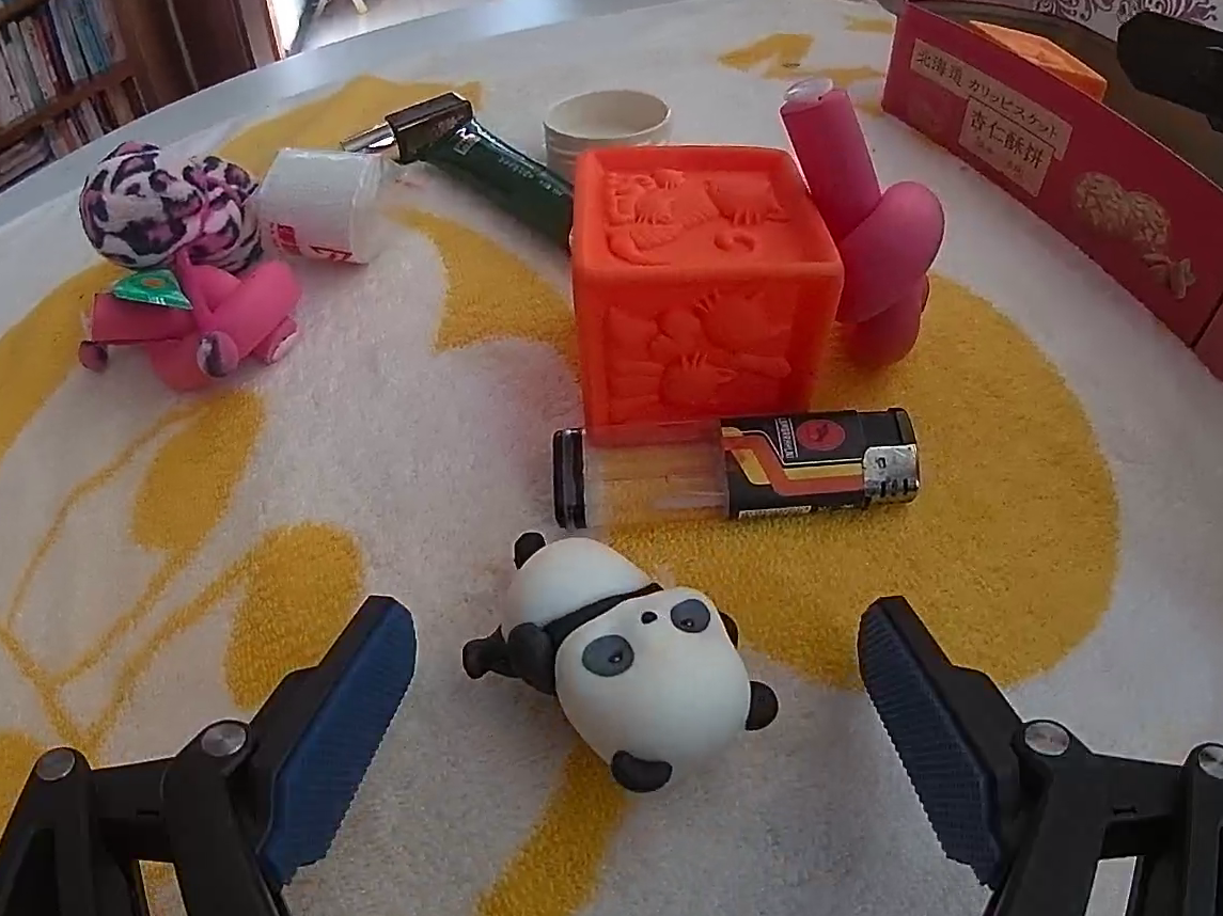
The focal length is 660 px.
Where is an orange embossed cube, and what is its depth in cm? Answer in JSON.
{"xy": [705, 258], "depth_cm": 12.6}
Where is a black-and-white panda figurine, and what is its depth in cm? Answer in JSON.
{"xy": [639, 663], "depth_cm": 9.6}
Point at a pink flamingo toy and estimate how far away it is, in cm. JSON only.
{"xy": [889, 234], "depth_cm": 12.8}
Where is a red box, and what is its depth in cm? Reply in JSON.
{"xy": [1167, 234], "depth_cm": 17.4}
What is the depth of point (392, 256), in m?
0.211
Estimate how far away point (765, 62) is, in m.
0.323
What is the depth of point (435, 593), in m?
0.133
